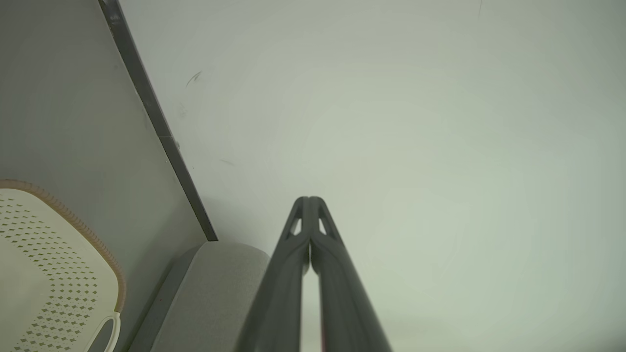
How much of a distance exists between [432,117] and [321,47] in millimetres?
216

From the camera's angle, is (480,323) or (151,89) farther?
(480,323)

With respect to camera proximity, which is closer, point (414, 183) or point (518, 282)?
point (414, 183)

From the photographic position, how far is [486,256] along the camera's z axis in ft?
1.728

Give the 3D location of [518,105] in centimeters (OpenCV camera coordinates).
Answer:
(33.5, -13.3, 37.4)

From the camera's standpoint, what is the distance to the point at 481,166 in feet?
1.406

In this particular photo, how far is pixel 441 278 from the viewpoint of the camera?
1.884ft

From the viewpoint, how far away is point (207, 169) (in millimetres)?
490

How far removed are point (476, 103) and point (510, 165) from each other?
0.469 feet

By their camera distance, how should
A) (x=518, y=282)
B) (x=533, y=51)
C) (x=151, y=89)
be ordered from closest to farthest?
(x=533, y=51) → (x=151, y=89) → (x=518, y=282)

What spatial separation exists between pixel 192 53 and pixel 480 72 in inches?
18.18

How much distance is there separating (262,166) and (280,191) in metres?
0.064

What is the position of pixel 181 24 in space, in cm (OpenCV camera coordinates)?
(-21.0, -25.9, 36.5)

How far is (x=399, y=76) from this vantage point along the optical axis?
37.2 centimetres

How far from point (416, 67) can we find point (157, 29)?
42.0 cm

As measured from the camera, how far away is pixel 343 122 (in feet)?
1.364

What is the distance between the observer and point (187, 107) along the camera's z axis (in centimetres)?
43.0

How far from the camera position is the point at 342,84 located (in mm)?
387

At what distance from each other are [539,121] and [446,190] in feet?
0.607

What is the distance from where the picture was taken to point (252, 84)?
40.0 cm

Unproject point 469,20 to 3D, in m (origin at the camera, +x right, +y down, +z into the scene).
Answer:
(0.224, -0.239, 0.327)

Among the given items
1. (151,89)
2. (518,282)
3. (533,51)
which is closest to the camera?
(533,51)

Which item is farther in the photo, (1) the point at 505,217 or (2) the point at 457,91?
(1) the point at 505,217
